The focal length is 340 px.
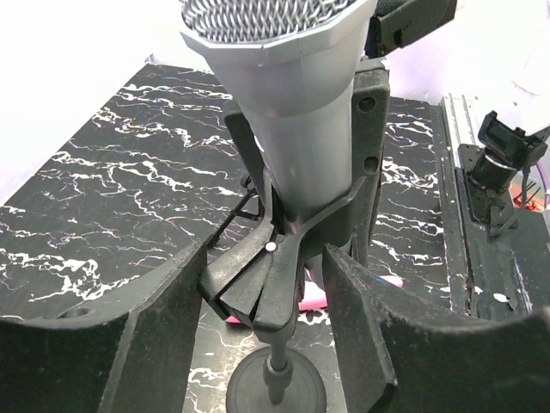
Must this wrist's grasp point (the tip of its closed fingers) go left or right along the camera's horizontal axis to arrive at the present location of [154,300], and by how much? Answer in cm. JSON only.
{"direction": "left", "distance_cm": 2.6}

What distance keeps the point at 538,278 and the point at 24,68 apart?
33.78 inches

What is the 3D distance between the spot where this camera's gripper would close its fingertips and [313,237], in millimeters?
25

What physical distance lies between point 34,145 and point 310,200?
628mm

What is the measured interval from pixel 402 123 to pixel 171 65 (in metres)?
0.582

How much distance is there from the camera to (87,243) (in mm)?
501

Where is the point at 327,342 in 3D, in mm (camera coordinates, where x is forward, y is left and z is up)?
(412, -73, -164)

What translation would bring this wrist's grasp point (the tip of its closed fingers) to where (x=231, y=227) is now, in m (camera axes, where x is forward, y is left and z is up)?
(0.375, 0.056, -0.010)

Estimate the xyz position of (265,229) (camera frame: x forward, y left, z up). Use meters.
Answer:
(0.161, 0.001, -0.009)

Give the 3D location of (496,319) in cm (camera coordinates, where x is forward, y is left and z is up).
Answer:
(43.8, -30.0, -14.5)

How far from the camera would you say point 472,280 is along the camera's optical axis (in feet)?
1.559

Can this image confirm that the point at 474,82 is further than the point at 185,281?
Yes

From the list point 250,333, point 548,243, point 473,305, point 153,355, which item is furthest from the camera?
point 548,243

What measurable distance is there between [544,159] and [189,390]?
0.734 m

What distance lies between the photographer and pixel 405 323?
6.3cm

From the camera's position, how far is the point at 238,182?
0.587m

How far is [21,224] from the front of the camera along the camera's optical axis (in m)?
0.521

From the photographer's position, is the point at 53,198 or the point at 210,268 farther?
the point at 53,198

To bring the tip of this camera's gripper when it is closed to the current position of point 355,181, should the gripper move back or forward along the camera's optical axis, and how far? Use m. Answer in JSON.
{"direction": "forward", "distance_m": 0.026}

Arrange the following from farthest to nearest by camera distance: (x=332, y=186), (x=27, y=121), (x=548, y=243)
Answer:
(x=27, y=121), (x=548, y=243), (x=332, y=186)

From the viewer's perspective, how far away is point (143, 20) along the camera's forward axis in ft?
2.711

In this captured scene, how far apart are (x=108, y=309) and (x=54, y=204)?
1.871ft

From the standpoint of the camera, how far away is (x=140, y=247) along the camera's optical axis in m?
0.498

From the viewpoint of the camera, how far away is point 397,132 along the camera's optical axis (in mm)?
691

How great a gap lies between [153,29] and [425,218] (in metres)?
0.776

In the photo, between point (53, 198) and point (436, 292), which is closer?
point (436, 292)

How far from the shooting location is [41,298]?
44.3 centimetres
